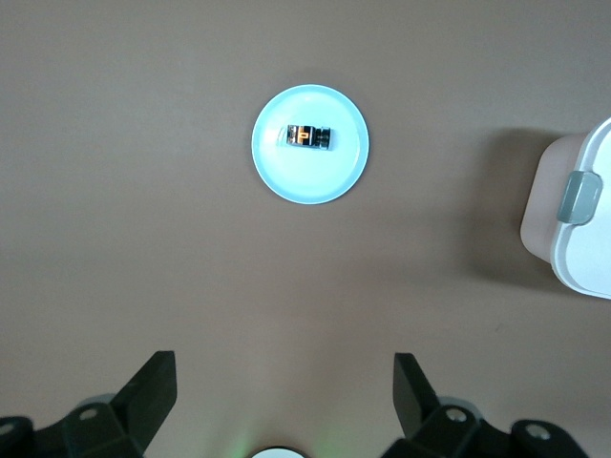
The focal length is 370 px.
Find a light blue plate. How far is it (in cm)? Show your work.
Position in the image: (304, 176)
Edge pixels: (310, 85), (310, 203)
Size in the image = 203 - 85 = 118 px
Real size ≈ 18.4 cm
Depth = focal length * real size / size in the image = 370 * 18.4 / 118 = 57.7 cm
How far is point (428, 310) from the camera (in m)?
0.647
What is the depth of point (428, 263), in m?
0.631
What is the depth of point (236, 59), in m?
0.581
